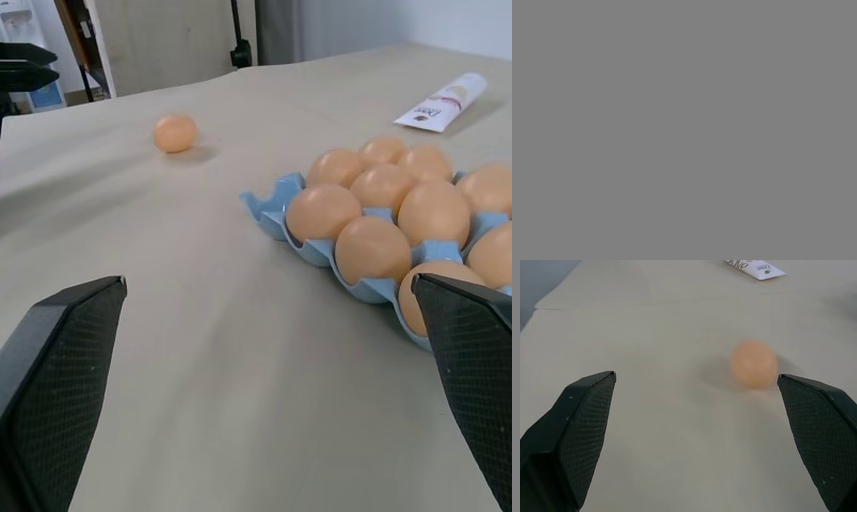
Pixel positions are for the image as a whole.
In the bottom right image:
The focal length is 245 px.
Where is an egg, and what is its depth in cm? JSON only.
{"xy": [753, 365], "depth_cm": 20.3}
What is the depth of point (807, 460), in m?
0.08
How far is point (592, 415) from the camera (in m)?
0.08
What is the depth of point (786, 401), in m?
0.10
